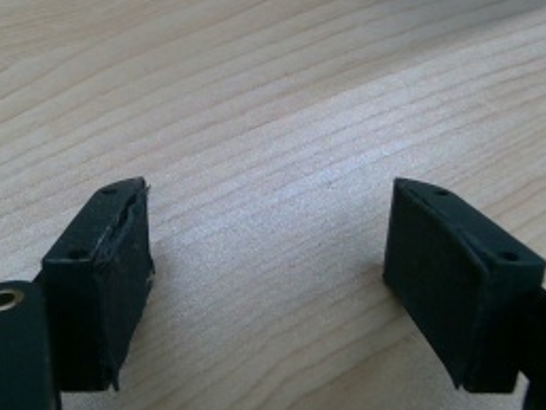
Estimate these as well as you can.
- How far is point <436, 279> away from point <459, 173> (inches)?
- 2.2 in
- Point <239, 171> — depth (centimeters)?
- 12.2 cm
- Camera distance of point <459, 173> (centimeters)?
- 12.7 cm
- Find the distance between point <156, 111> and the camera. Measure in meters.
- 0.129 m
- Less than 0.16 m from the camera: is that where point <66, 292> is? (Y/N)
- Y
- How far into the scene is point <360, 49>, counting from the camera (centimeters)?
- 14.6 cm
